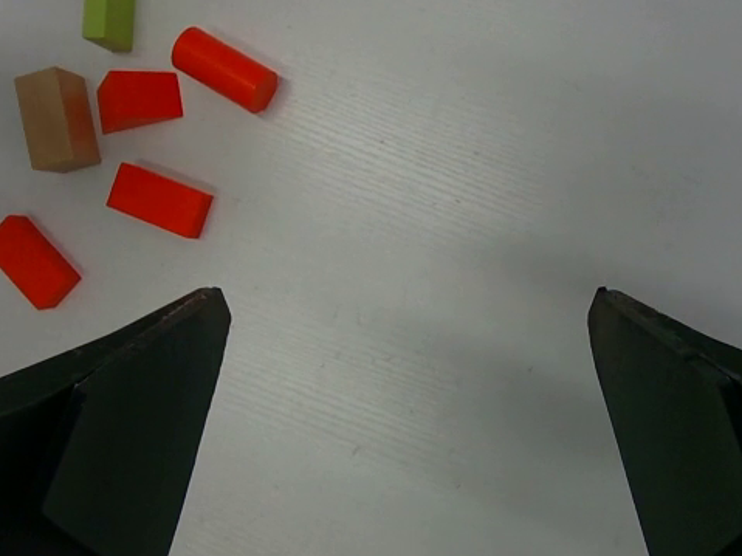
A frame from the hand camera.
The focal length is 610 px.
Relative to the gripper in the camera image, which side does the red wedge-like block located at (135, 96) leave unoccupied, left or right? right
If the gripper needs to retreat from the tan block located at (53, 96), does it go right or left from the camera's viewpoint? right
From the camera's view, if a tape measure were pulled out from the gripper to reach the red rectangular block located at (146, 195), which way would it extend, right or left? left
On a round trip from its current spot to the red rectangular block located at (146, 195) and back, does the gripper's return leg head left in the camera view? no
In the camera image, is it false that the red cylinder located at (200, 56) isn't on the tan block located at (53, 96)'s right? yes
If the camera swivels sideways, in which direction, right or left, does the red wedge-like block located at (135, 96) get centred before it is lost? left
